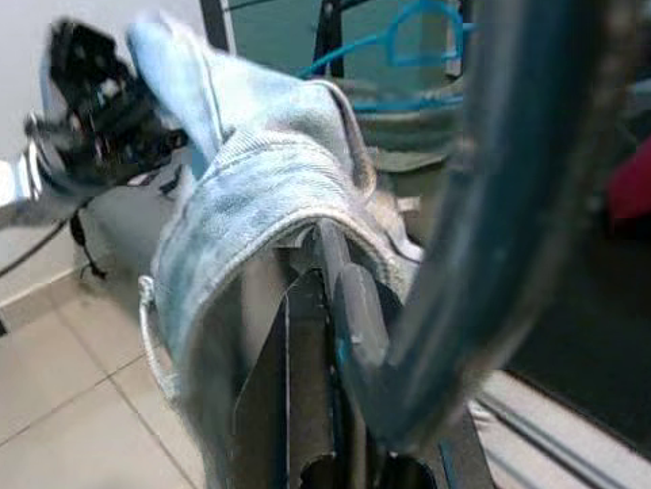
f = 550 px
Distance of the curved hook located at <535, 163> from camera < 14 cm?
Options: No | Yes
Yes
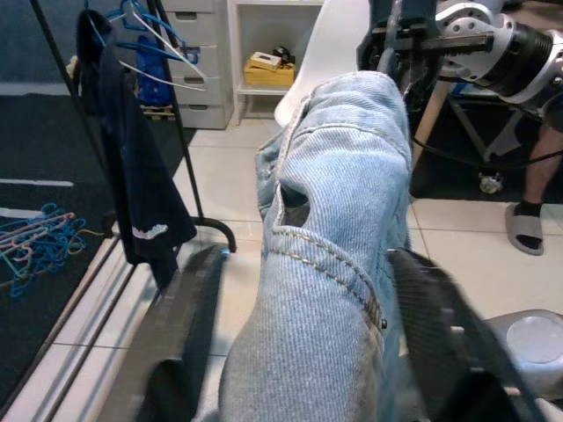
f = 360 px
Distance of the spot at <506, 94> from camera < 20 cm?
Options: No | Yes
No
